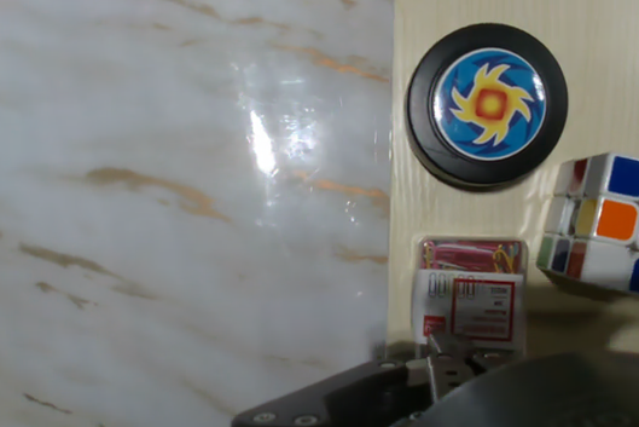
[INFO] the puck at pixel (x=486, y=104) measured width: 7.3 cm
